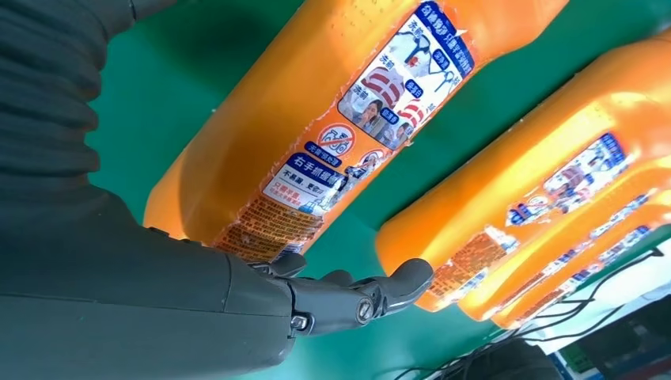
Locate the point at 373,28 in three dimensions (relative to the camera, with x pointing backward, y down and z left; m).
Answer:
(-0.120, -0.058, -0.014)

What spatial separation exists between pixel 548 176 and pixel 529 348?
65.8 cm

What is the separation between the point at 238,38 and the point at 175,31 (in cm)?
2.7

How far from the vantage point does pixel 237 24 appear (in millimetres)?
150

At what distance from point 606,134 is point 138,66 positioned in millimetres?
250

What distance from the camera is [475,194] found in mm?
222

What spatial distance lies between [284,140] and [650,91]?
19.9 cm

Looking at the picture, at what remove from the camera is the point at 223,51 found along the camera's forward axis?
0.157m

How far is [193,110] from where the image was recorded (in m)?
0.174

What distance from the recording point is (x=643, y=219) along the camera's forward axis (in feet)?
0.923

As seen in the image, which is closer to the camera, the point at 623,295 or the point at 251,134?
the point at 251,134

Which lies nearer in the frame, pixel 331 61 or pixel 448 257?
pixel 331 61

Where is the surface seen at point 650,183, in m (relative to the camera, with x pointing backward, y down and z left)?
(-0.238, -0.007, -0.223)

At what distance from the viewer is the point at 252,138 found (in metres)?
0.133

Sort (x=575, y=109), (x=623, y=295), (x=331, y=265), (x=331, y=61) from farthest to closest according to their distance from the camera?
(x=623, y=295) > (x=331, y=265) > (x=575, y=109) > (x=331, y=61)

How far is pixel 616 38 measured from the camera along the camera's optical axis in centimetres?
21.9

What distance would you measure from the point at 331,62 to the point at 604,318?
74.7cm

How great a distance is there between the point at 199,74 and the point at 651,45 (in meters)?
0.241

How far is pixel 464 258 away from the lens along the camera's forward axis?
23.9cm

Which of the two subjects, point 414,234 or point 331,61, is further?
point 414,234

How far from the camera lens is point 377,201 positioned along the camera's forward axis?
26.8 cm

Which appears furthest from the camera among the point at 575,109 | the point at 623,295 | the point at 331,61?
the point at 623,295

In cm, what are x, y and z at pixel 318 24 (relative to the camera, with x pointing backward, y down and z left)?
(-12.0, -6.0, 0.6)
